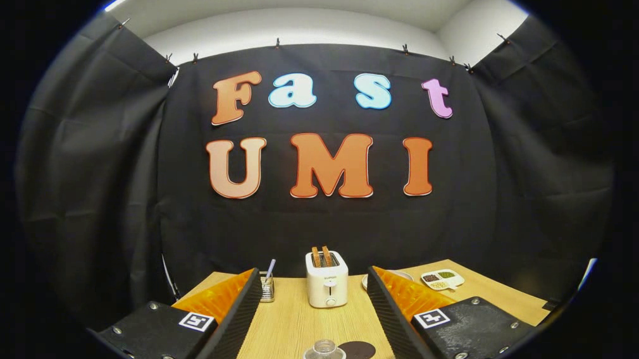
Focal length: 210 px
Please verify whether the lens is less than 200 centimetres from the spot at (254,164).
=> Yes
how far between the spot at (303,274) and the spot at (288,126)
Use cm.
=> 72.5
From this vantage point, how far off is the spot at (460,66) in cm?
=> 101.4
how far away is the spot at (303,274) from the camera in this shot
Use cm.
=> 79.0
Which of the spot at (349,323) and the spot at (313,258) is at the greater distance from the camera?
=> spot at (313,258)
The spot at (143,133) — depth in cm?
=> 70.5
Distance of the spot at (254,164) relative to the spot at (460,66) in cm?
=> 158.2
